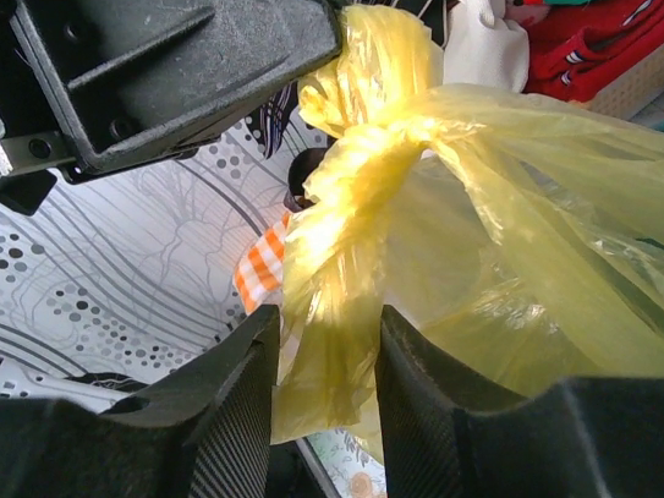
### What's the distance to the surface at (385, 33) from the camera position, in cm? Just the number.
12.2

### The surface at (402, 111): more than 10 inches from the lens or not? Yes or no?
No

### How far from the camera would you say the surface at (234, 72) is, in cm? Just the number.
12.8

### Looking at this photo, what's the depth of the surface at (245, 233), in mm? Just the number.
785

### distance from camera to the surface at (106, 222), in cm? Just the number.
67.3

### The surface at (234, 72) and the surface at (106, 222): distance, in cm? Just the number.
62.1

